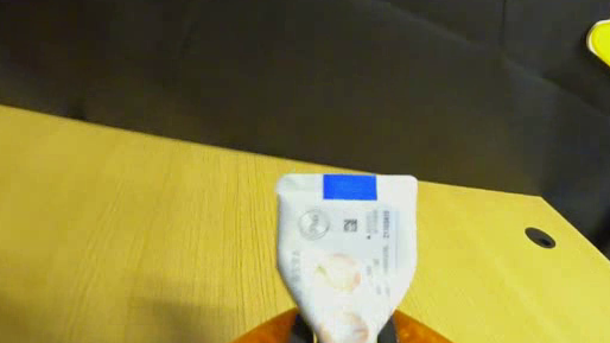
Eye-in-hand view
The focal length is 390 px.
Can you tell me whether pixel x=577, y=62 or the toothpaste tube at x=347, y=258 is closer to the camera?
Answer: The toothpaste tube at x=347, y=258
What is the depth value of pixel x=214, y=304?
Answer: 25 cm
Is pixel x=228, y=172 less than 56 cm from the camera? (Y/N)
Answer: Y
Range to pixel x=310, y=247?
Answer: 12 cm
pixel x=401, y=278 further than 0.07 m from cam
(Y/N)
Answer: Y
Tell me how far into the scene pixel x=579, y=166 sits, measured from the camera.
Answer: 53 cm
